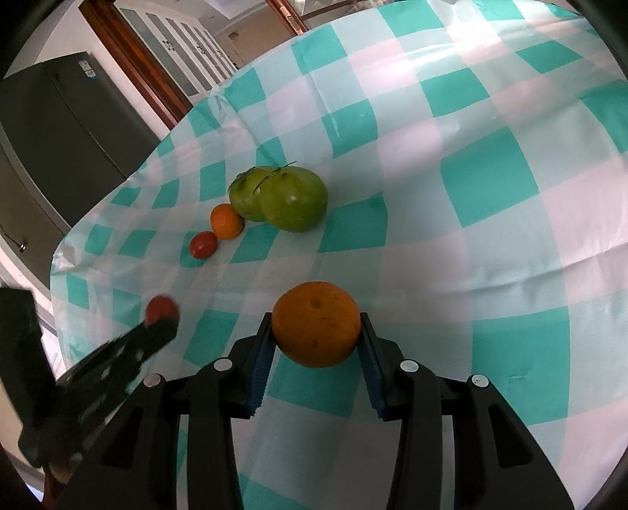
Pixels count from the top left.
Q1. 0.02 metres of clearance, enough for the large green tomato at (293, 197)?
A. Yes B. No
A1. B.

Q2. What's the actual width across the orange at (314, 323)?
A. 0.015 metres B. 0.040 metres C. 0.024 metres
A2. B.

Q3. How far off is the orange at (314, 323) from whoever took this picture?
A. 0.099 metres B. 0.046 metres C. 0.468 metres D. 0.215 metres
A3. A.

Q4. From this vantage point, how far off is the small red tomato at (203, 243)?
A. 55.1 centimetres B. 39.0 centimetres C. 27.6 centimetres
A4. C.

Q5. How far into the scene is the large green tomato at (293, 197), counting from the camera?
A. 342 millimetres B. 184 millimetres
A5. B.

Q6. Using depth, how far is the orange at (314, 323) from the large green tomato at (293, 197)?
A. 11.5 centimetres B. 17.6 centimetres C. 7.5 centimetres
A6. A.

